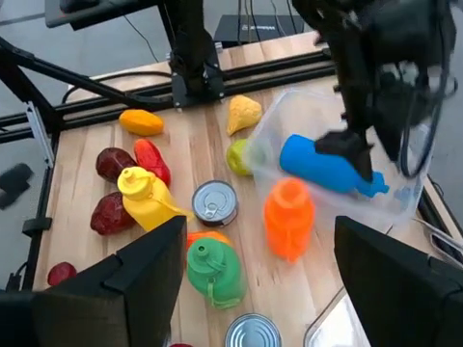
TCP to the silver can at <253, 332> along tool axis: 25.7 centimeters
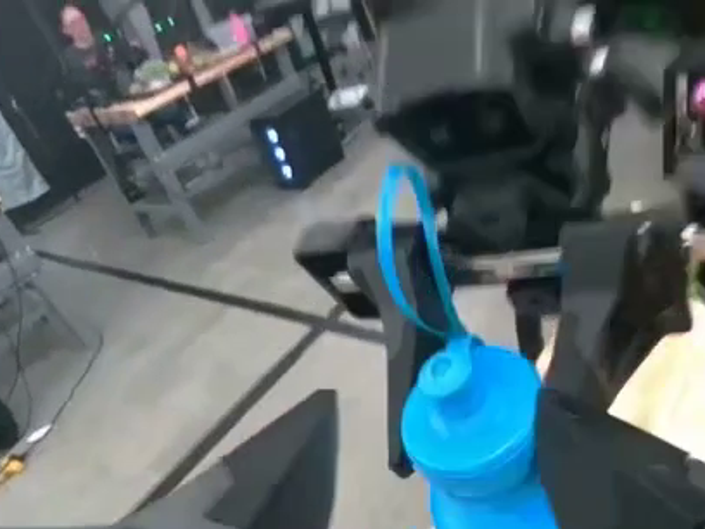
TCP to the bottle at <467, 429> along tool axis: 3.6 centimeters
